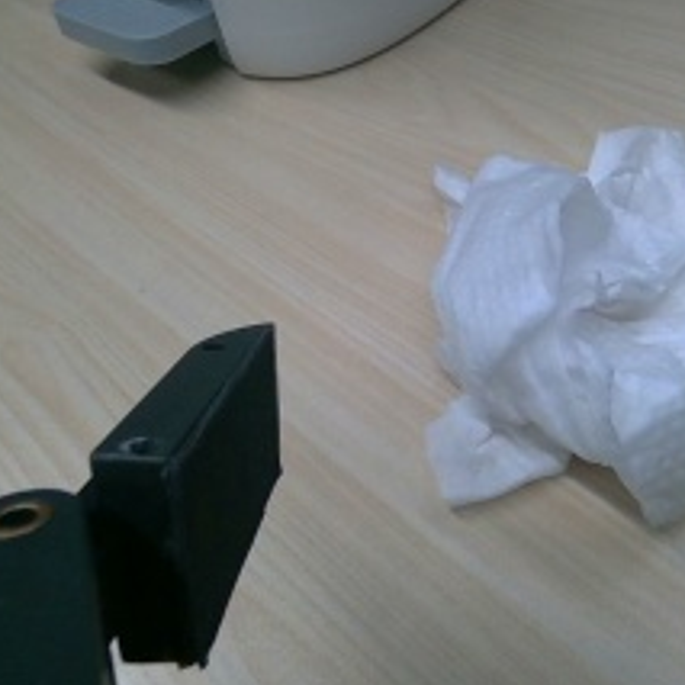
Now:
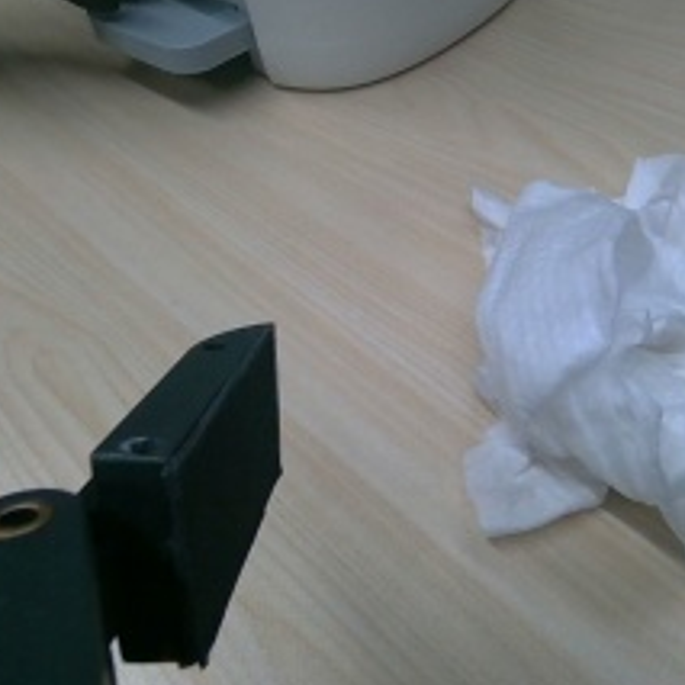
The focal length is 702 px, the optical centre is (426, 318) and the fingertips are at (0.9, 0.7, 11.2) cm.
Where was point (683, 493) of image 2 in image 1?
[636, 451]
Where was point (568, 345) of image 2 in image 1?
[517, 307]
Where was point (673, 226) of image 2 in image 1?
[636, 198]
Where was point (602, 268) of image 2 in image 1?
[548, 229]
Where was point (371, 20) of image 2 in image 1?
[335, 8]
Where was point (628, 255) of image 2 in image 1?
[580, 220]
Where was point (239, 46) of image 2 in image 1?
[204, 37]
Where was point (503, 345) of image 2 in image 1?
[456, 313]
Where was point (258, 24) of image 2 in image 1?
[222, 14]
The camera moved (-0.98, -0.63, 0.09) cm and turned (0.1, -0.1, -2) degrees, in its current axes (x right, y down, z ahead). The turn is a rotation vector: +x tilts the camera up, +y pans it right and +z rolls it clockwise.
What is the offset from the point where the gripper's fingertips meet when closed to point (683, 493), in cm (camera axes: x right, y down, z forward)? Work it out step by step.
In image 1: (636, 451)
Lens distortion: small
Without the rotation = (636, 451) rotated by (-0.1, 0.1, 2) degrees = (633, 460)
Parallax in x = 633 − 683 = -50 px
Pixels from centre = 633 − 426 = 207 px
Depth = (focal length × move right − pixels from centre × move ahead) / parallax = (702 × (-0.98) − 207 × 0.09) / (-50) = (-687.96 − 18.63) / (-50) = -706.59 / (-50) = 14.1 cm
Right of the camera = (x − centre x) × depth / focal length = (683 − 426) × 14.1 / 702 = 5.2 cm
Down from the camera = (y − centre y) × depth / focal length = (493 − 318) × 14.1 / 702 = 3.5 cm
From the fingertips = (right, down, depth) − fingertips = (5.2, 3.5, 14.1) − (0.9, 0.7, 11.2) = (4.3, 2.8, 2.9) cm
Is that point where the fingertips would close? no
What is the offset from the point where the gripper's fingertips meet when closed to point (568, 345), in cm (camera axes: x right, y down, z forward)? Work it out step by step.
In image 1: (517, 307)
Lens distortion: small
Without the rotation = (517, 307) rotated by (-0.1, 0.1, 2) degrees = (519, 311)
Parallax in x = 519 − 568 = -49 px
Pixels from centre = 519 − 426 = 93 px
Depth = (focal length × move right − pixels from centre × move ahead) / parallax = (702 × (-0.98) − 93 × 0.09) / (-49) = (-687.96 − 8.37) / (-49) = -696.33 / (-49) = 14.2 cm
Right of the camera = (x − centre x) × depth / focal length = (568 − 426) × 14.2 / 702 = 2.9 cm
Down from the camera = (y − centre y) × depth / focal length = (345 − 318) × 14.2 / 702 = 0.5 cm
From the fingertips = (right, down, depth) − fingertips = (2.9, 0.5, 14.2) − (0.9, 0.7, 11.2) = (2.0, -0.2, 3.0) cm
Is that point where the fingertips would close? no
